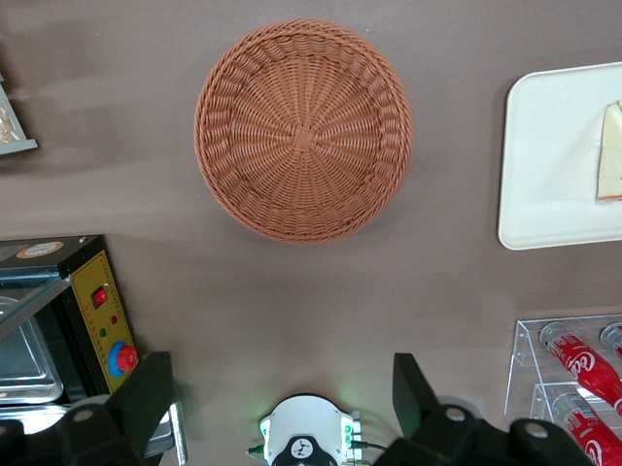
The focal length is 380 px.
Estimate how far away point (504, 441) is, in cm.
9.9
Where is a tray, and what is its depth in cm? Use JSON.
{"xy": [549, 208], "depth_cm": 58.8}
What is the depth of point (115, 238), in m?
0.62
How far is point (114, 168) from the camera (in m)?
0.58
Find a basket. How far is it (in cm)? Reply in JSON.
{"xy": [303, 118], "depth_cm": 53.2}
